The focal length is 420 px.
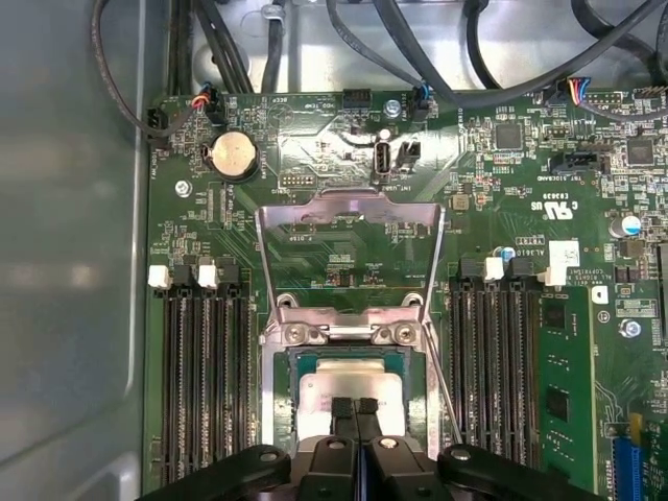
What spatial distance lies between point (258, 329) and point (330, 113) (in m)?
0.102

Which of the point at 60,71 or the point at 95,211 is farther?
the point at 95,211

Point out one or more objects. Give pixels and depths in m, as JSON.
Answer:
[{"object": "circuit board", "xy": [501, 198], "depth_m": 0.182}, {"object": "cpu cover", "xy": [350, 216], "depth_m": 0.182}]

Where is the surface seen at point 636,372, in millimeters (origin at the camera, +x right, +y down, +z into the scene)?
(130, 50, 175)

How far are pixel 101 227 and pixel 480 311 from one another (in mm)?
156

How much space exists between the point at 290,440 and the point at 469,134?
0.155 m

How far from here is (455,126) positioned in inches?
7.30

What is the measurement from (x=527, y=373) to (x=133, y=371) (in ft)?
0.546

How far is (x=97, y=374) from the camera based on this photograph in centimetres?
15.2

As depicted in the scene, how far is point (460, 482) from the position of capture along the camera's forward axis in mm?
100

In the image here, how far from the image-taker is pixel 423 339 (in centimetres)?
17.6

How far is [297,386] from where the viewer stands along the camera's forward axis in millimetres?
174

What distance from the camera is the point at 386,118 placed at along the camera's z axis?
18.7cm

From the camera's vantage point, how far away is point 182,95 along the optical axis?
19.0cm

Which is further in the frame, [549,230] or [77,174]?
[549,230]

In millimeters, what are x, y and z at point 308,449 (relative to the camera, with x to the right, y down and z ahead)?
(-6, 53, 112)

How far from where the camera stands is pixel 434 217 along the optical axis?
0.592 ft

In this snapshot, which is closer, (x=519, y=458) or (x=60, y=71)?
(x=60, y=71)
